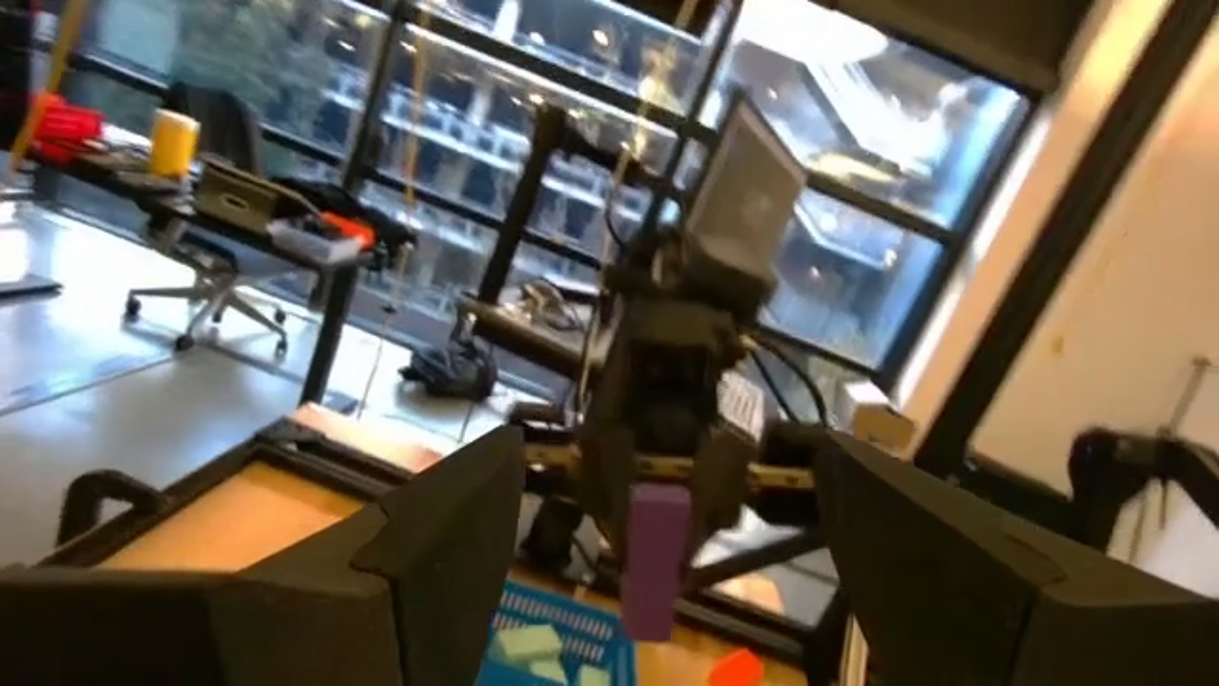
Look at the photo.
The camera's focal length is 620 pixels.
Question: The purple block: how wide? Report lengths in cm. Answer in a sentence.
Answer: To fit around the purple block, the fingers should spread 2.5 centimeters.

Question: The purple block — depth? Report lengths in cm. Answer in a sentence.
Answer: The camera's distance to the purple block comes out to 27.8 centimeters.

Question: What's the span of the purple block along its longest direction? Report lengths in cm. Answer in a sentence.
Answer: The maximum extent of the purple block is roughly 7.6 centimeters.

